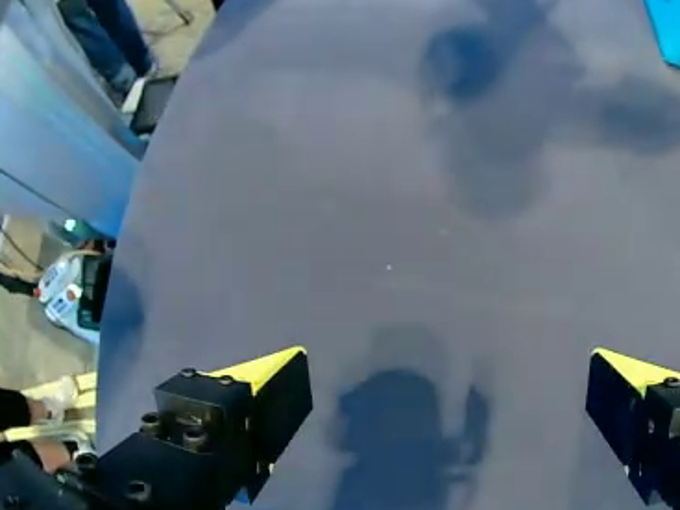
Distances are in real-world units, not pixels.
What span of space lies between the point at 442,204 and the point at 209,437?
0.314m

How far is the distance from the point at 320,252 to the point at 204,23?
5.722 feet

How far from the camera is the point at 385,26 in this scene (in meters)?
0.413

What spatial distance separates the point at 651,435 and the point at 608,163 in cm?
36.7

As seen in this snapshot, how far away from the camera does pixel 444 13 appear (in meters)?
0.406

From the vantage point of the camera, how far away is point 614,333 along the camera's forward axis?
11.30 inches

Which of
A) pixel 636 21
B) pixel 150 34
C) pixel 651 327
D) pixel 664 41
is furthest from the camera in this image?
pixel 150 34

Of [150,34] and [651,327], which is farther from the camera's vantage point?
[150,34]

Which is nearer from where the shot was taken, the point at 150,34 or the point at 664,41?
the point at 664,41

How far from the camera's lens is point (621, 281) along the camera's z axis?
296mm

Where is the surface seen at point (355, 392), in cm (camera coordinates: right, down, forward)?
(0.9, 11.8, 32.3)

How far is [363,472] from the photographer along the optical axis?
12.03 inches

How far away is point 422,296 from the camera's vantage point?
1.087 feet

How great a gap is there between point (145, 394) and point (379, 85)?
0.414 m

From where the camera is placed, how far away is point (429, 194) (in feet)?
1.154

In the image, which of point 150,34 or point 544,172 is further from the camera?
point 150,34

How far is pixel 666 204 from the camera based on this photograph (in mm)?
301

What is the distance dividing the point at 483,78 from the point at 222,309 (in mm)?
362

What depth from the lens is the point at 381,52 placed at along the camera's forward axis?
40.4 centimetres

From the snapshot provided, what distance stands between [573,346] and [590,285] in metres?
0.060

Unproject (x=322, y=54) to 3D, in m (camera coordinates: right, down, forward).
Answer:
(-0.032, -0.232, 0.417)

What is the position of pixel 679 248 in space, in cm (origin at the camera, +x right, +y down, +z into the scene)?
(34.1, 0.2, 28.7)

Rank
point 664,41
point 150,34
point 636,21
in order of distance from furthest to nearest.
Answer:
1. point 150,34
2. point 636,21
3. point 664,41
